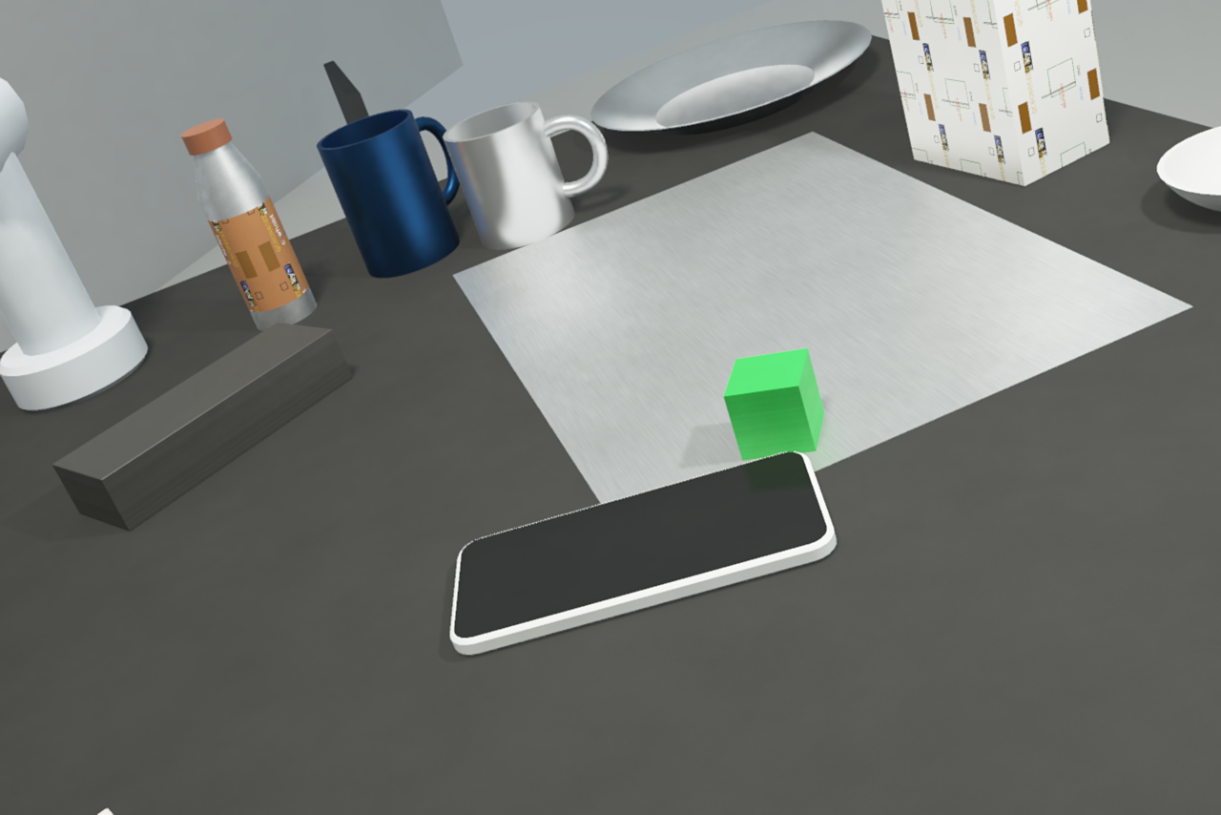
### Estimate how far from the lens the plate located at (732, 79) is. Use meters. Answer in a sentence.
The depth of the plate located at (732, 79) is 1.135 metres.

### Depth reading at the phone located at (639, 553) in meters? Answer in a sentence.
From the look of it, the phone located at (639, 553) is 0.557 metres from the camera.

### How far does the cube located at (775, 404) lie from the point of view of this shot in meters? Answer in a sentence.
The distance between the camera and the cube located at (775, 404) comes out to 0.593 metres.

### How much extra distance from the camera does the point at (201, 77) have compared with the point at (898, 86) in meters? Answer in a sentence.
Depth-wise, the point at (201, 77) exceeds the point at (898, 86) by 3.665 metres.

